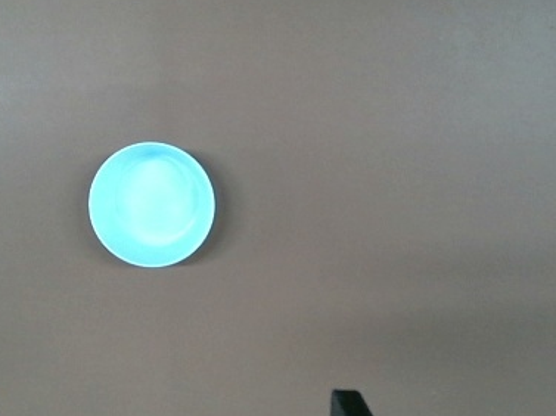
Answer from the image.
breadth of the sky-blue round smooth bowl: 4.8 in
